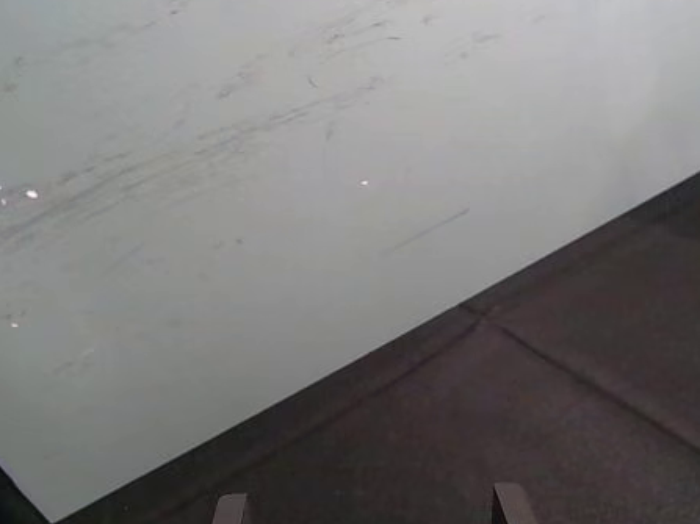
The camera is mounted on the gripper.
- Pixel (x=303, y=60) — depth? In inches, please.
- Around 25.4 in.
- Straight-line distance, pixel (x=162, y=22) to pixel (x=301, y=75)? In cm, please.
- Close to 14.4 cm.
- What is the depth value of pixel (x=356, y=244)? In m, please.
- I'd say 0.715 m.
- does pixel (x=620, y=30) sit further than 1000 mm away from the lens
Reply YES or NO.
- NO.
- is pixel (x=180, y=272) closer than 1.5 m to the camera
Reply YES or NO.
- YES.
